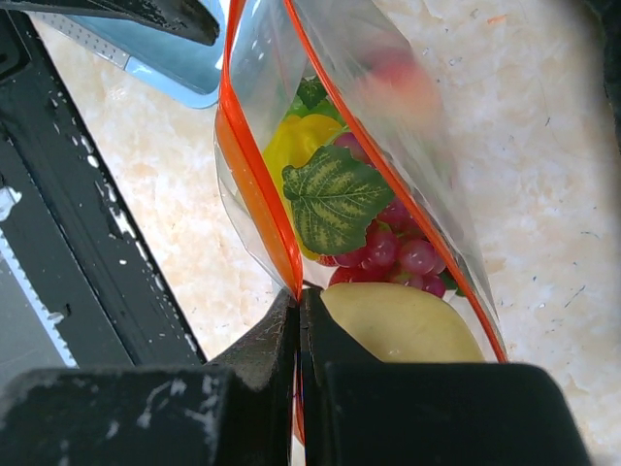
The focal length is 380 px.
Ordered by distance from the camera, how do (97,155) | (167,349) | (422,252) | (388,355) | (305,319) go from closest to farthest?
(305,319) → (388,355) → (422,252) → (97,155) → (167,349)

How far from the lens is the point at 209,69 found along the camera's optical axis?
312 millimetres

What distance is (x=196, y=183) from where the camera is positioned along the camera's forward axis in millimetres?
339

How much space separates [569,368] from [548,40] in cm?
28.3

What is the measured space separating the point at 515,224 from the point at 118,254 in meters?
0.357

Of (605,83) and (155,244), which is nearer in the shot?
(605,83)

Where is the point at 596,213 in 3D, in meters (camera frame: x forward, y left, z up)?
(0.318, -0.242, 0.020)

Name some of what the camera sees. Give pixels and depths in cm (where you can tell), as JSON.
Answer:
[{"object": "zipper", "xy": [254, 184], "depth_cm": 12.6}, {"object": "food", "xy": [398, 252]}]

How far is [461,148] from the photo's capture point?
0.318m

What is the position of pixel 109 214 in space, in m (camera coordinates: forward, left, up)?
(0.348, 0.186, 0.020)

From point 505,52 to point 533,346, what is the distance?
0.254m

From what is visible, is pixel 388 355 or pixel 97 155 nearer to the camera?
pixel 388 355

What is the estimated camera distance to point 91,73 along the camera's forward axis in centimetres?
33.1

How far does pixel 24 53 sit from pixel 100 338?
26.4 cm

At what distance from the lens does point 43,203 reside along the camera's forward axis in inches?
13.60

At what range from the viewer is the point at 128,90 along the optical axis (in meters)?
0.331

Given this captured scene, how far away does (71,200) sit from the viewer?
347mm

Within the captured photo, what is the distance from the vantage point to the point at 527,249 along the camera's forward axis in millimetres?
327
